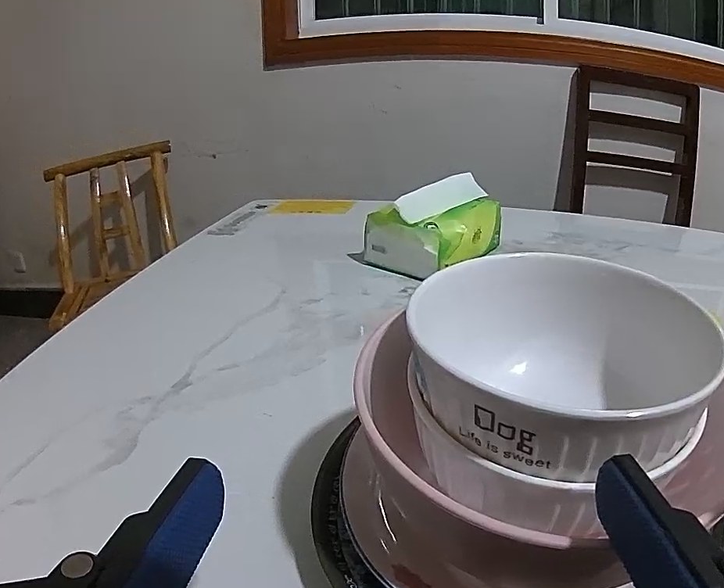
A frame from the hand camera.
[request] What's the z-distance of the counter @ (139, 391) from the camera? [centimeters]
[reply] Roughly 34.8 centimeters.
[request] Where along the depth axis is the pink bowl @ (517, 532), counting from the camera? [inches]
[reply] Roughly 4.2 inches.
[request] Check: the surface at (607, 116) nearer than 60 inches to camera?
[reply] Yes.
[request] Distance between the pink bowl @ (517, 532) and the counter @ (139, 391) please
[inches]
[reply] Roughly 12.7 inches.
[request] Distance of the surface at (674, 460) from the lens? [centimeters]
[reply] Roughly 12.4 centimeters.
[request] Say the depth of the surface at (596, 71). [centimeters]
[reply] Roughly 103.4 centimeters.
